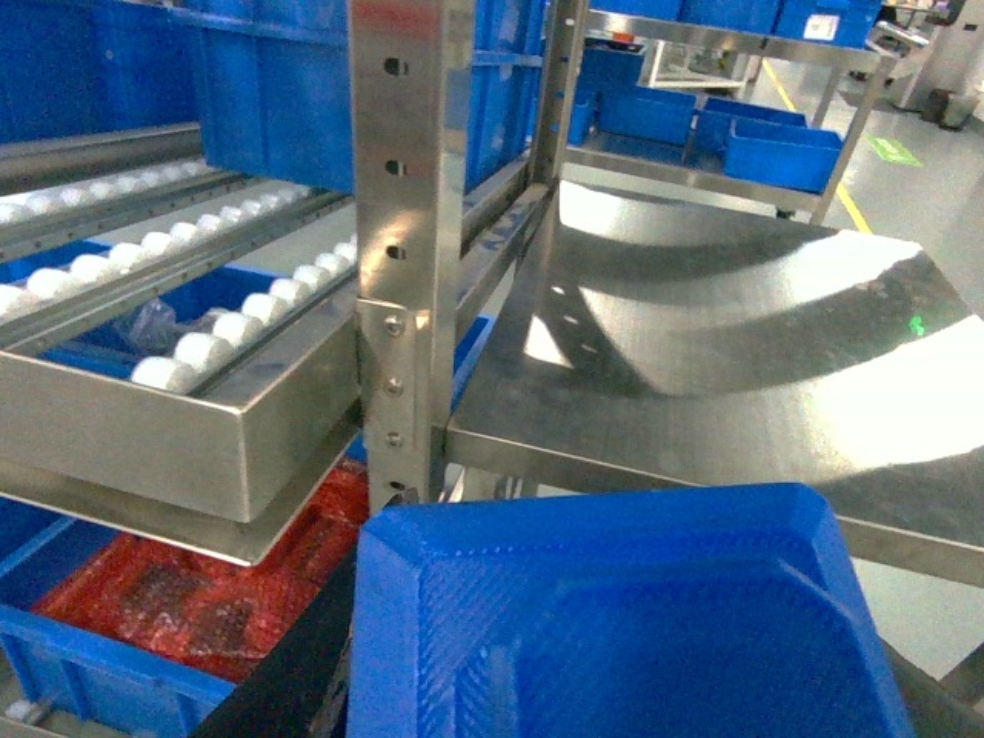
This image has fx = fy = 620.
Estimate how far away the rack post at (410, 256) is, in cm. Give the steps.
Actual size ≈ 6.1 cm
Edge pixels: (357, 256), (458, 256)
Size in the image = 458 - 357 = 101 px
Distance = focal length · actual size / size in the image = 620 · 6.1 / 101 = 37.4 cm
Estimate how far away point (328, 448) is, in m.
0.403
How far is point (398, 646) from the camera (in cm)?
7.0
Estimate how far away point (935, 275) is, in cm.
81.7
